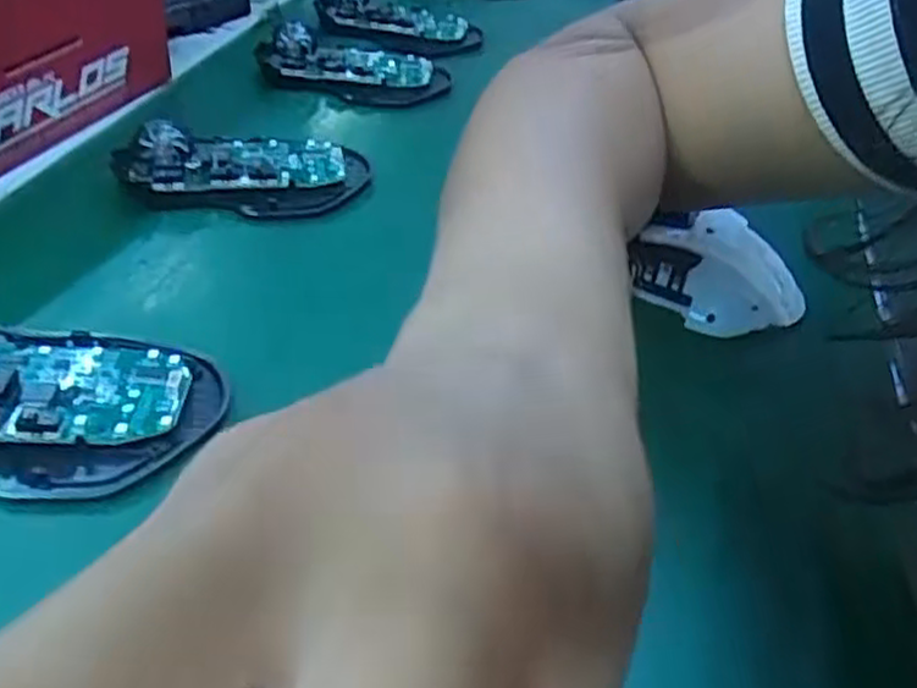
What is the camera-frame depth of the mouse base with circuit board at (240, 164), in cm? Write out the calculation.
Edge pixels: (110, 154), (367, 187)
True span across the view: about 12.7 cm
Apparent span = sqrt((367 - 110)^2 + (187 - 154)^2) = 259 px
Focal length: about 870 px
Depth = focal length * true span / apparent span = 870 * 12.7 / 259 = 42.7 cm
